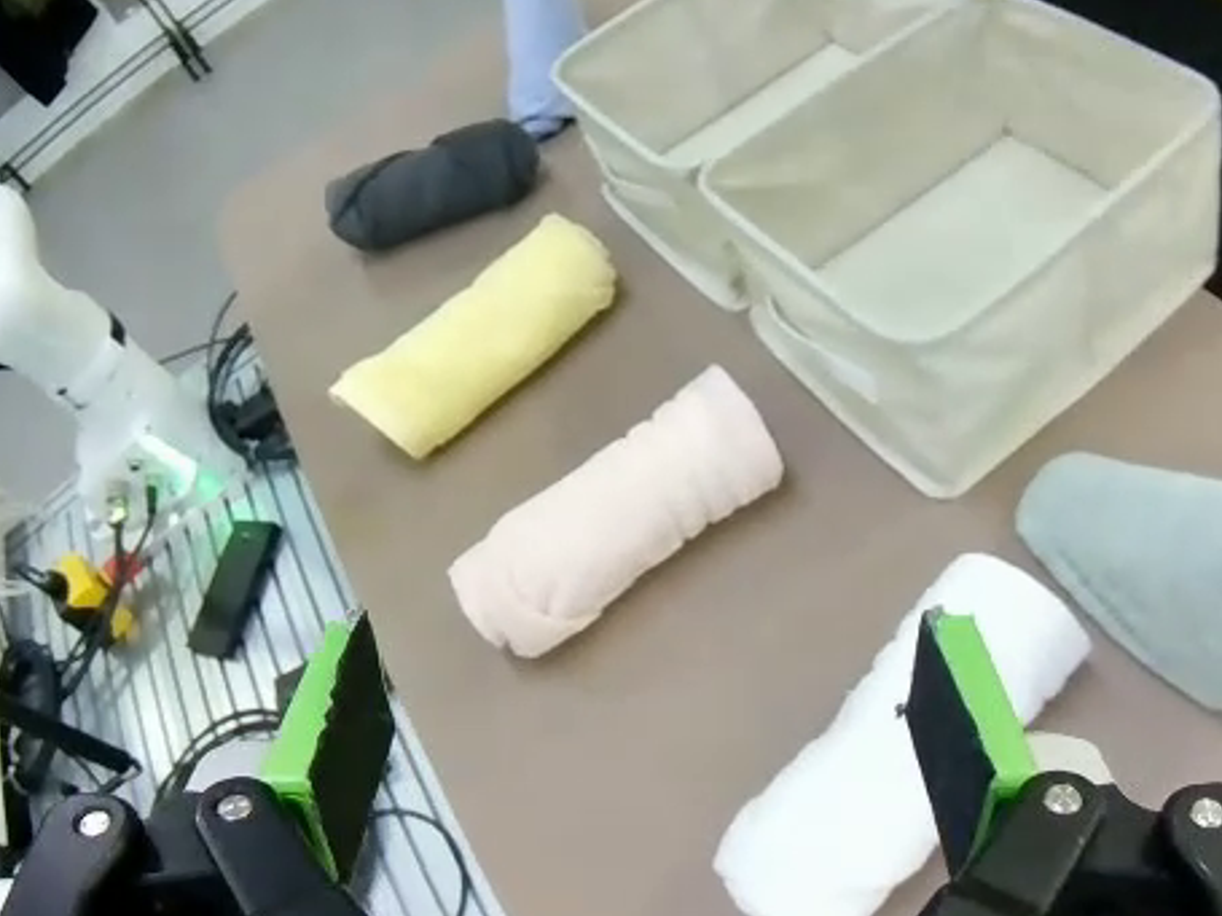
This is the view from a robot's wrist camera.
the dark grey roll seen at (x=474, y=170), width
Just about 7.4 cm.
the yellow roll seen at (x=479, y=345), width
Just about 8.2 cm.
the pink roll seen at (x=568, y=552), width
Just about 7.5 cm.
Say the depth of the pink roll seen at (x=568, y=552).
That's 55.8 cm.
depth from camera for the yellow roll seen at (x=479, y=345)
71.1 cm or so.
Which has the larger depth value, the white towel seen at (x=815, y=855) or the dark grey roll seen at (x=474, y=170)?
The dark grey roll is further away.
